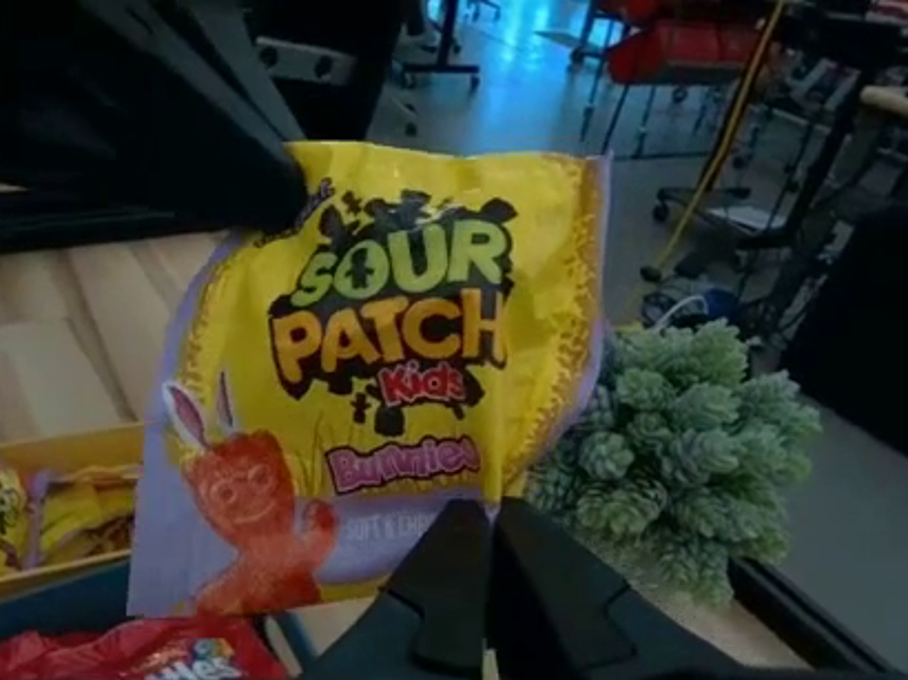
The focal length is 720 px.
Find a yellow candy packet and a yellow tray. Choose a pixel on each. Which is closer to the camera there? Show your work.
Yellow candy packet: at (379, 364), depth ≈ 10.6 cm
Yellow tray: at (109, 446), depth ≈ 36.2 cm
Compare the depths: 10.6 < 36.2
Answer: yellow candy packet
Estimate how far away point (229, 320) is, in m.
0.11
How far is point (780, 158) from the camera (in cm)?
430.1
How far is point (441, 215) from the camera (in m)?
0.11
